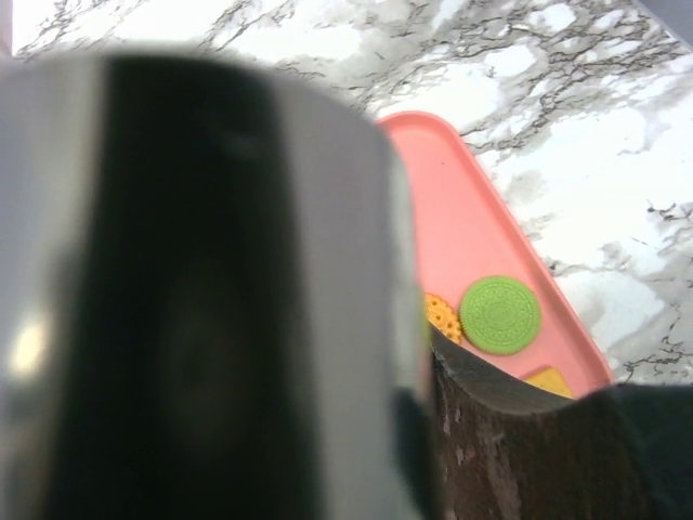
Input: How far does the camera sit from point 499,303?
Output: 9.4 in
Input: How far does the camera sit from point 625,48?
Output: 10.7 in
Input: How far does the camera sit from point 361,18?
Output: 12.3 in
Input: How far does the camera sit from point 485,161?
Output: 10.6 in
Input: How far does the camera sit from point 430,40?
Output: 11.7 in
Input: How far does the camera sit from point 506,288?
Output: 9.5 in
